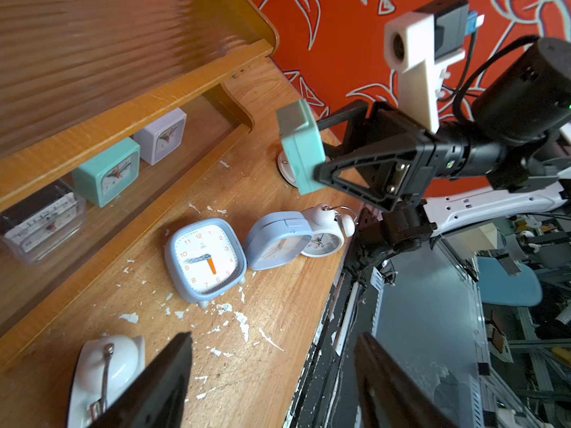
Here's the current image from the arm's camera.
For this photo, is pixel column 221, row 251 or the teal clock @ column 298, row 147 closer to the camera?
1) the teal clock @ column 298, row 147
2) pixel column 221, row 251
1) the teal clock @ column 298, row 147
Pixel column 231, row 130 is how far from the camera?
1) 76.8 centimeters
2) 130.6 centimeters
3) 45.1 centimeters
3) 45.1 centimeters
How far do you reckon pixel column 15, row 297 is from the teal clock @ column 298, row 147?
1) 8.5 centimeters
2) 19.1 centimeters
3) 12.7 centimeters
4) 28.7 centimeters
4) 28.7 centimeters
Estimate how far from the lens pixel column 183, row 404 is.
1) 17.9 centimeters
2) 8.9 centimeters
3) 73.1 centimeters
4) 36.2 centimeters
2) 8.9 centimeters
Pixel column 28, row 216 is how far from the camera?
1) 17.6 centimeters
2) 29.6 centimeters
1) 17.6 centimeters
